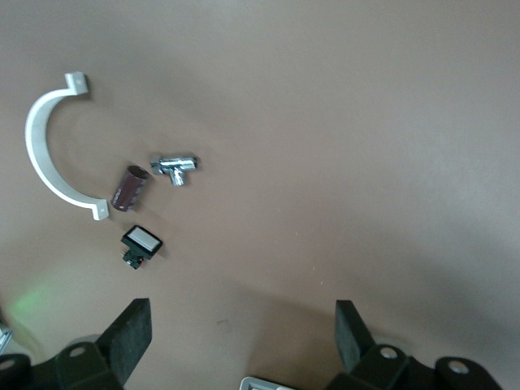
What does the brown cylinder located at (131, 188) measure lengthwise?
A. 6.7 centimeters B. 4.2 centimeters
A
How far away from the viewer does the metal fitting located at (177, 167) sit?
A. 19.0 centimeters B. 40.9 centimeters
B
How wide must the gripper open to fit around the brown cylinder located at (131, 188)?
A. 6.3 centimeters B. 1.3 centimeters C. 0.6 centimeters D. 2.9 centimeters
D
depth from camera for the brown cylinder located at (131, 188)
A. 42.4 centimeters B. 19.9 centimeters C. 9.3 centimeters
A
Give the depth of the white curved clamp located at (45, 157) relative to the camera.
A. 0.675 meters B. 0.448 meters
B
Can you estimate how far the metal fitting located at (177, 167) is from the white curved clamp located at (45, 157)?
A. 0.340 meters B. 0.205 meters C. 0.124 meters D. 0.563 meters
B
